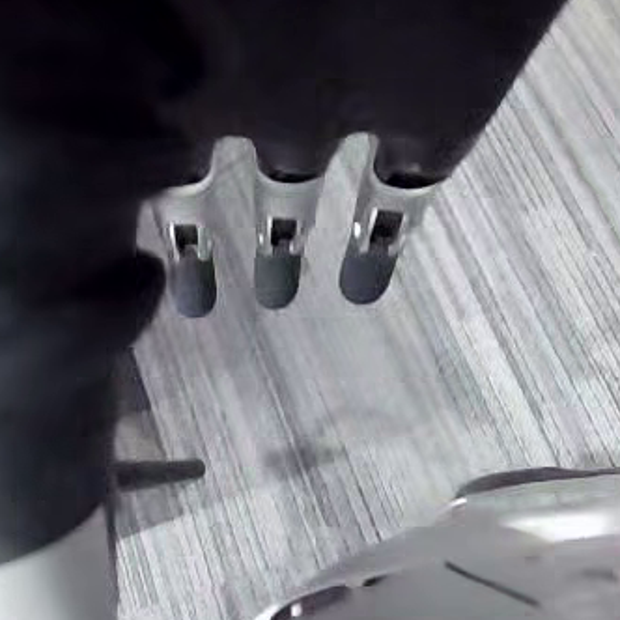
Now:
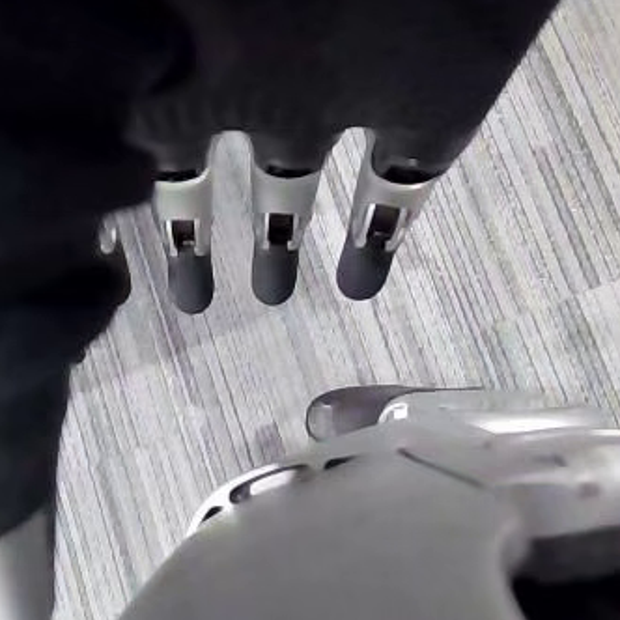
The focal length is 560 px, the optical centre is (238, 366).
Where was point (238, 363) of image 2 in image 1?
[375, 465]
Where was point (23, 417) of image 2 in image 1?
on the gripper
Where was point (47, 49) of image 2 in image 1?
on the gripper
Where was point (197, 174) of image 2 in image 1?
on the gripper
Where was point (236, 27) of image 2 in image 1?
on the gripper
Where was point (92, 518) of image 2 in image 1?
out of view
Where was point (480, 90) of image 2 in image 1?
on the gripper
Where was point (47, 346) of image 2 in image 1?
on the gripper
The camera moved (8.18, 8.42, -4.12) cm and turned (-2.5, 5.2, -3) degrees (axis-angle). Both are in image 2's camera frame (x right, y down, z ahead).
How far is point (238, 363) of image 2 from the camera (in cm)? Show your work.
In image 1: (375, 465)
Lens distortion: small
With the camera's turn undone = (375, 465) rotated by (2.5, -5.2, 3) degrees = (317, 444)
Parallax in y = 444 - 363 = 81 px
Pixels from centre = 444 - 366 = 78 px
Depth = (focal length × move down - pixels from centre × move ahead) / parallax = (560 × 8.42 - 78 × (-4.12)) / 81 = (4715.2 - (-321.36)) / 81 = 5036.56 / 81 = 62.2 cm
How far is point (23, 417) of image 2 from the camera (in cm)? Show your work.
In image 1: it moves with the camera, so can't triangulate
Estimated depth ≈ 6.2 cm
